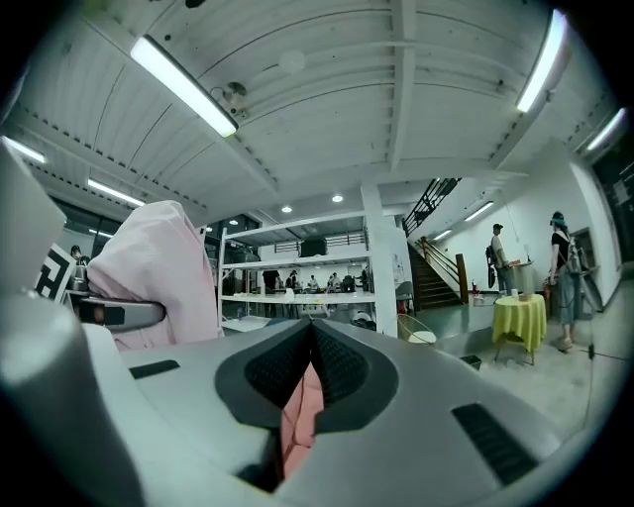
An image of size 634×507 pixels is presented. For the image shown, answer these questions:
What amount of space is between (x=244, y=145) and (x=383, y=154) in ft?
6.149

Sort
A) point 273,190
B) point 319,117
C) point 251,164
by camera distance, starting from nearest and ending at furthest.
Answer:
point 319,117
point 251,164
point 273,190

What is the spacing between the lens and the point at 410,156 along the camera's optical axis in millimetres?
1782

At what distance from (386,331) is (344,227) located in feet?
4.327

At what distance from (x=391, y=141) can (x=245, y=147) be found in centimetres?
183.1

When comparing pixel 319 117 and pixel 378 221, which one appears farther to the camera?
pixel 378 221

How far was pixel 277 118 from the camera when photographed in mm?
1256

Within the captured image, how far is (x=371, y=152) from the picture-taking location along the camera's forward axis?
179.3cm

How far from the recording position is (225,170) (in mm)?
1905

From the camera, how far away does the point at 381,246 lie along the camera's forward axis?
172.9 centimetres

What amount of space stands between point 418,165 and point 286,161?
1.963 meters

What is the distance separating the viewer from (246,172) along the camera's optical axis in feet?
6.649

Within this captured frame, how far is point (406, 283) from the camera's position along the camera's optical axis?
2731 mm

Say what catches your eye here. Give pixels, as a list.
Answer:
- cloth (158, 266)

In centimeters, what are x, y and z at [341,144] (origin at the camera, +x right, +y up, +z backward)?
(31.9, 134.6, -166.5)

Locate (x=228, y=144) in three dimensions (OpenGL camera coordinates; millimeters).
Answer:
(-974, 1172, -1316)

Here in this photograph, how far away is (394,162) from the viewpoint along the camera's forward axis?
1744 millimetres

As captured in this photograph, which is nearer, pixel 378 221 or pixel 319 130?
pixel 319 130
